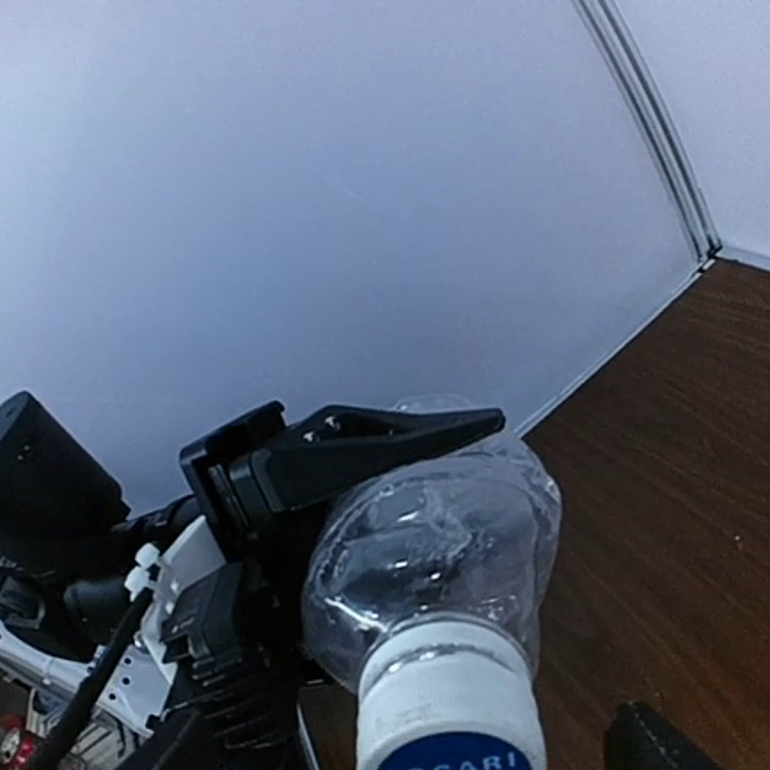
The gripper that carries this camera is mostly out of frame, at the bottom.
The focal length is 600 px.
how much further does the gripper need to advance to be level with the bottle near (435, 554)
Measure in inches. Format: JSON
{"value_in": 2}
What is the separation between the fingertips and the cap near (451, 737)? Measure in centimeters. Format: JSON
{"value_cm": 2}
